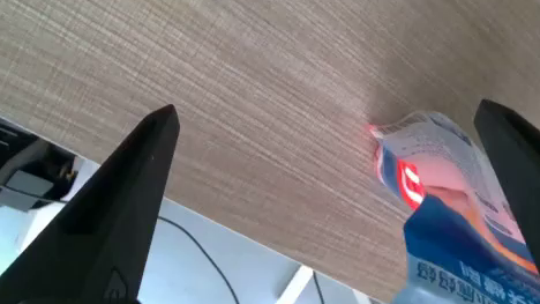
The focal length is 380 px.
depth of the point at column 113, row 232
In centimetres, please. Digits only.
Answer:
8
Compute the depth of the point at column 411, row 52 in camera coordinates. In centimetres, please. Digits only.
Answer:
26
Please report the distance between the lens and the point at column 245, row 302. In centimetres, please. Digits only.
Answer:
122
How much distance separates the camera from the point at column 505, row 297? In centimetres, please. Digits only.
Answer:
14
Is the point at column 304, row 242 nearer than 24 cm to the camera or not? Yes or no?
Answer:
No
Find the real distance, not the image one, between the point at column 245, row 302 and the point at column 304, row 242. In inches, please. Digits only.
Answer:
40
